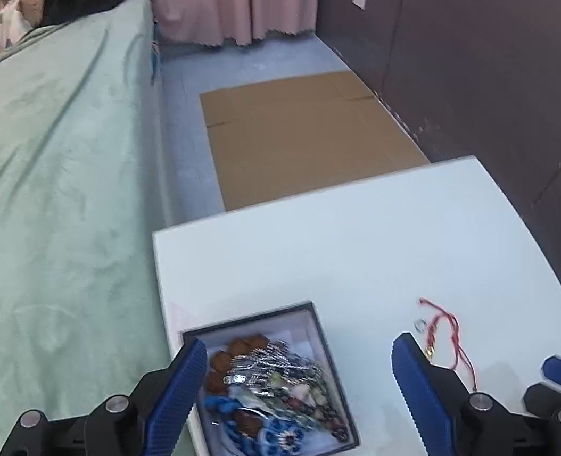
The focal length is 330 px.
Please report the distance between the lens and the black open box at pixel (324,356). 22.2 centimeters
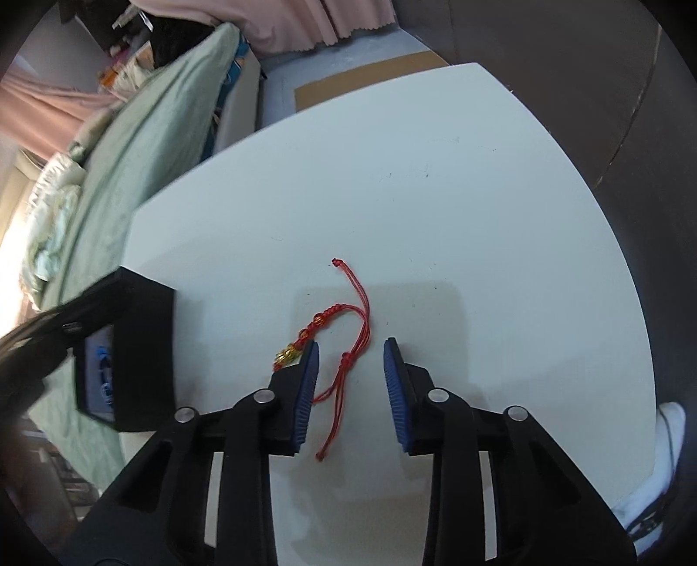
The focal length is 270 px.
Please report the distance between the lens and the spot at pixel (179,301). 18.6 centimeters
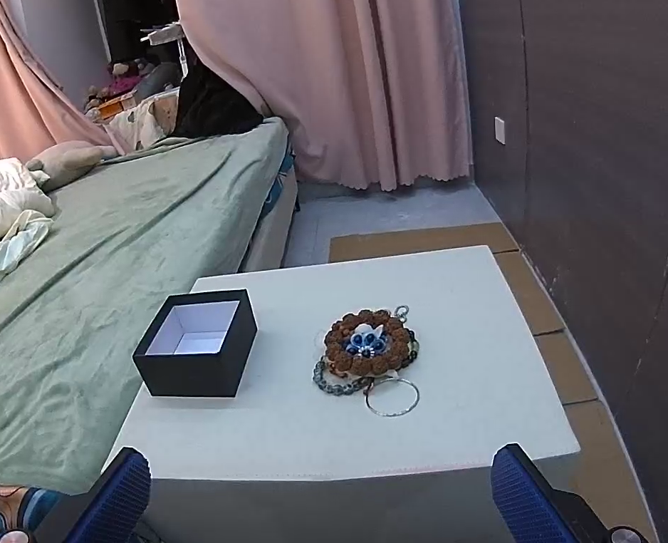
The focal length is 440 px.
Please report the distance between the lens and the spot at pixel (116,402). 44.6 centimeters
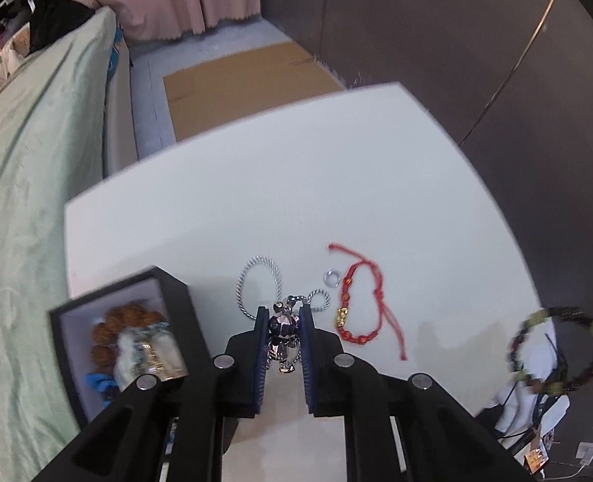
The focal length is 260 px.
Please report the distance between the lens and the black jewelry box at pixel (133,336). 14.7 centimeters
